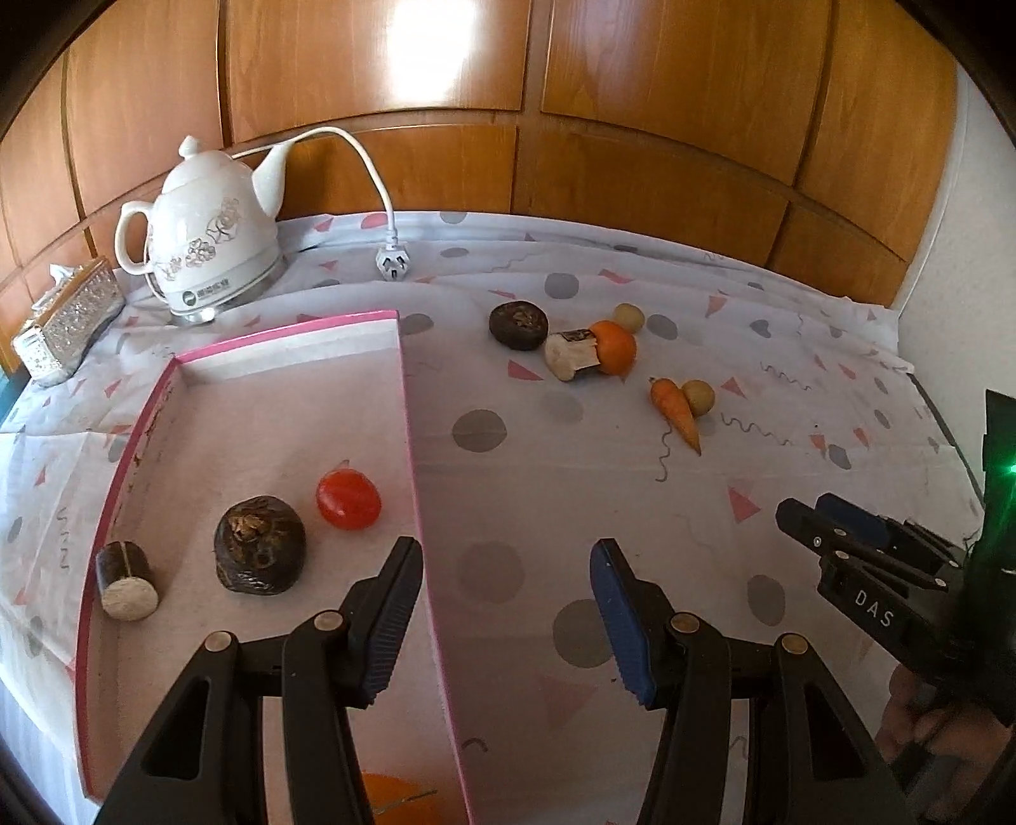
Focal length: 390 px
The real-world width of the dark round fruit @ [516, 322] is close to 42 mm.
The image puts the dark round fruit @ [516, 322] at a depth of 263 mm.
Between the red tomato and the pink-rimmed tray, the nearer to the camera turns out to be the red tomato.
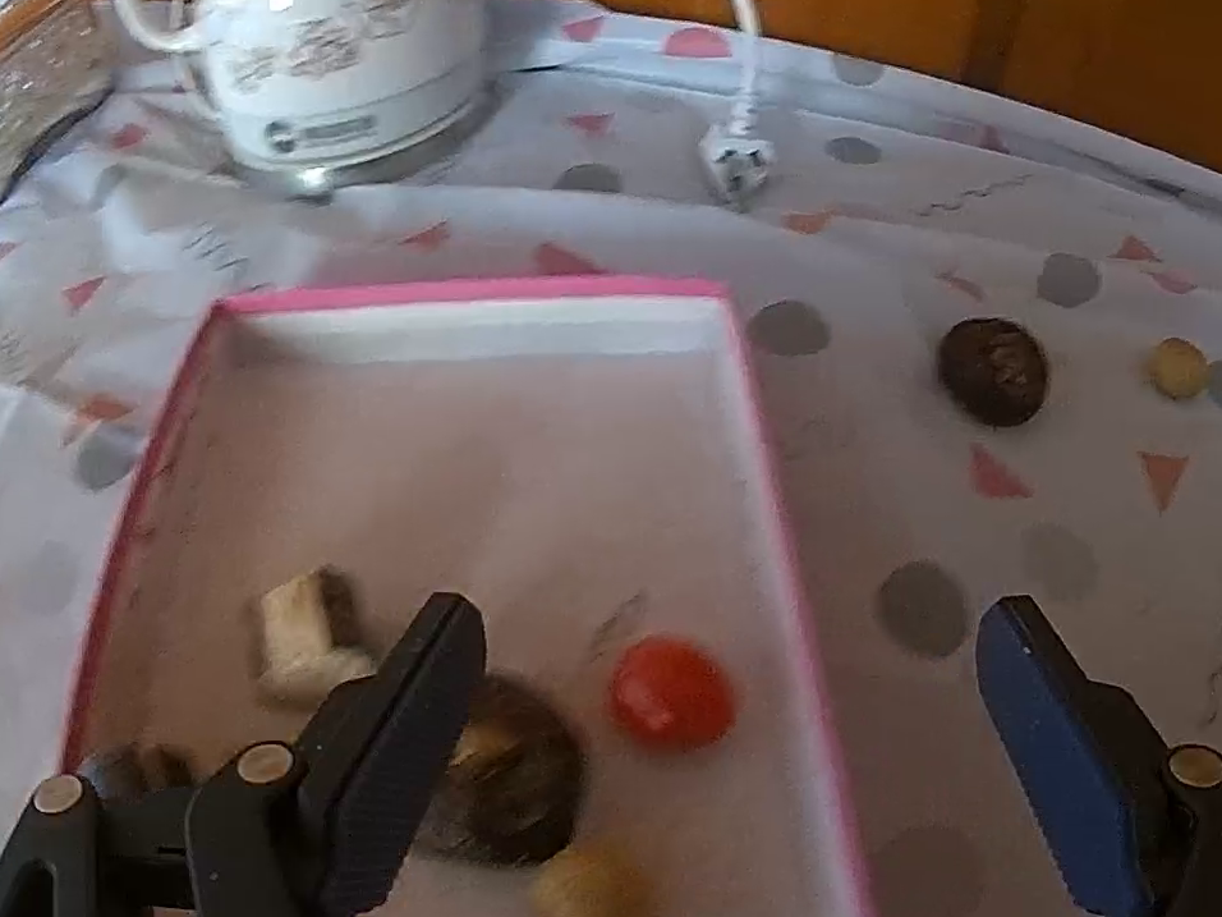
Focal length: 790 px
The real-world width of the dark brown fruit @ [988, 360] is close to 43 mm.
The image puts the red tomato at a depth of 170 mm.
